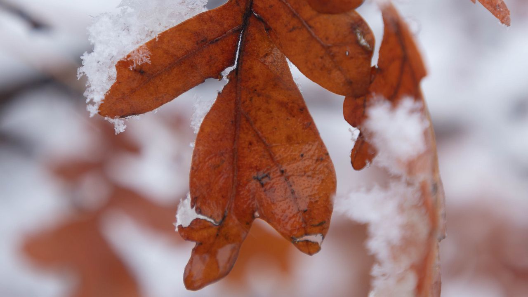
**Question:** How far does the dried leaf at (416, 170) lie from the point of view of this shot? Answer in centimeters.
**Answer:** about 8.2 cm

